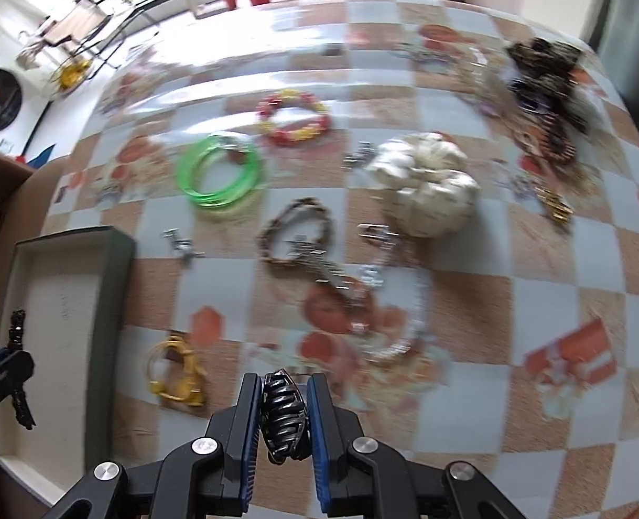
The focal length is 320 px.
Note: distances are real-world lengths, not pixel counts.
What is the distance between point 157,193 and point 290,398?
0.268m

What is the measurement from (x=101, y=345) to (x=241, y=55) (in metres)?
0.361

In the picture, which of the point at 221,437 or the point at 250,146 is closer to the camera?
the point at 221,437

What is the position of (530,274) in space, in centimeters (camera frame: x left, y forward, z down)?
(-16.4, 21.1, 0.5)

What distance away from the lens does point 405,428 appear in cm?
19.1

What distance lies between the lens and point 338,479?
63mm

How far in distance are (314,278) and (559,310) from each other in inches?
7.72

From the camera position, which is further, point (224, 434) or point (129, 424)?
point (129, 424)

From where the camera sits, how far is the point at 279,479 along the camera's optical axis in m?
0.189

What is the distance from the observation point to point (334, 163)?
26.6cm

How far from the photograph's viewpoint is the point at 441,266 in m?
0.224

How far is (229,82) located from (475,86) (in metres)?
0.266

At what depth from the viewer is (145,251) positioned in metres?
0.270

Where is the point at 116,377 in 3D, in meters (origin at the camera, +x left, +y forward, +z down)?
(0.181, 0.233, 0.102)

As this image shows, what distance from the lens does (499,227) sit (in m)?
0.227

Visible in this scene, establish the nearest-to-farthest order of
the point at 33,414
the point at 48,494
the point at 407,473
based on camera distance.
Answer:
the point at 407,473
the point at 48,494
the point at 33,414

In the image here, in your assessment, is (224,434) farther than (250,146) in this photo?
No

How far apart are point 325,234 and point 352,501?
200 millimetres

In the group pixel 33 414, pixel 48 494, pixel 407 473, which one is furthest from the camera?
pixel 33 414

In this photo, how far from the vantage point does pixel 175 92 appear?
1.123ft

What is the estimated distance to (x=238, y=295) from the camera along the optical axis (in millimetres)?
241

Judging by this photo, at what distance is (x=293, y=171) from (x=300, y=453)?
0.739 ft

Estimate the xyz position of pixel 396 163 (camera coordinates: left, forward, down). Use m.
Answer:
(-0.054, 0.212, -0.067)
